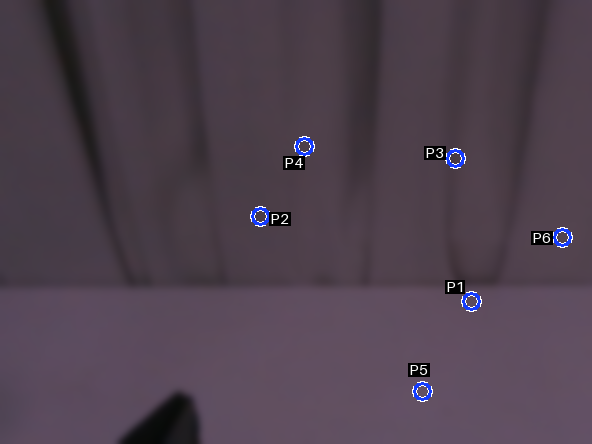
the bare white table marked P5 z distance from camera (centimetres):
45
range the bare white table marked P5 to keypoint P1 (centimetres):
13
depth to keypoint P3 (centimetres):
51
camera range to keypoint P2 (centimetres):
55
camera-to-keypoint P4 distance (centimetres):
51
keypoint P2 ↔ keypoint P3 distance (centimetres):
18
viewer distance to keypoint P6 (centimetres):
52
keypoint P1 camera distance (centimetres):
55
